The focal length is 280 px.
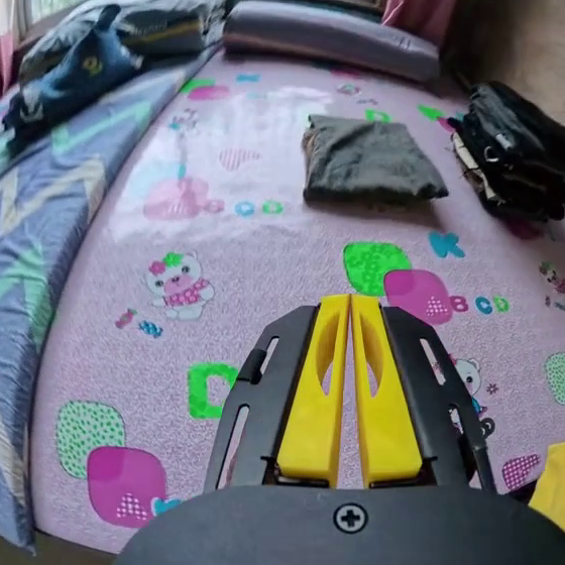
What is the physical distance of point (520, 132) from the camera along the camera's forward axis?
48.0 cm

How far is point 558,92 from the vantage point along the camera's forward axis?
0.672 meters

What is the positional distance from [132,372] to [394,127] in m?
0.983

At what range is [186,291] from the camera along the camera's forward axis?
21.76 inches

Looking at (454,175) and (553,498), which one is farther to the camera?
(454,175)

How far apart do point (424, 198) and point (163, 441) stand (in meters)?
0.787

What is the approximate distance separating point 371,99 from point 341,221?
0.739 m

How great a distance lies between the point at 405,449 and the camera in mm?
59

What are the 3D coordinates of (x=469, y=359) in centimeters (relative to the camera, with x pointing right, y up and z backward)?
(38.1, -16.1, -48.4)

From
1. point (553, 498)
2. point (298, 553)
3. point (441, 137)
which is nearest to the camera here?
point (298, 553)

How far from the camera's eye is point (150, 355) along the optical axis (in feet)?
1.602

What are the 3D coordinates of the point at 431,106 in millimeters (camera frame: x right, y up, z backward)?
(628, 842, -1052)

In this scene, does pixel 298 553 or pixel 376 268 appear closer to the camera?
pixel 298 553

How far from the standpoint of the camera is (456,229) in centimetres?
66.7

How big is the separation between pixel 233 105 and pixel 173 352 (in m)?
0.834

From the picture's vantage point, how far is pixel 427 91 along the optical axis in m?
1.148

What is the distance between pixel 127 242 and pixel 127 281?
10.2 cm

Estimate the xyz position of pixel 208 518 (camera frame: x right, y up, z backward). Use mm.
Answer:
(-19, -48, -47)

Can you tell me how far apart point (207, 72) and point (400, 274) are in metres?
1.193

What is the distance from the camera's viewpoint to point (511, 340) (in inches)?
19.75

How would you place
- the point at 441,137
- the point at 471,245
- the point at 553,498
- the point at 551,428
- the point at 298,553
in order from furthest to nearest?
the point at 441,137
the point at 471,245
the point at 551,428
the point at 553,498
the point at 298,553

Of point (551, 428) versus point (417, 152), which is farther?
point (417, 152)

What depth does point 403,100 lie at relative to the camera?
1.041 metres
